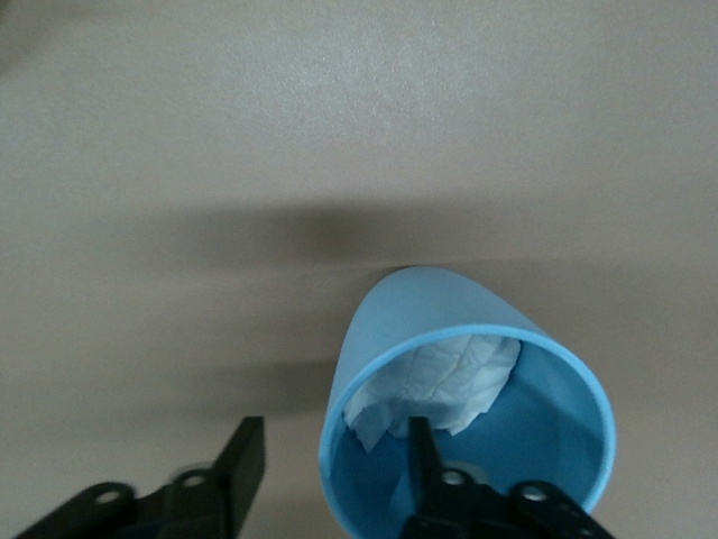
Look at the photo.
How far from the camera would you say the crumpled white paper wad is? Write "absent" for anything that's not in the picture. 16.8cm.
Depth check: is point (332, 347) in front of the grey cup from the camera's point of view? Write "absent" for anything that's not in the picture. absent
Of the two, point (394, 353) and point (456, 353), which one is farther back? Point (456, 353).
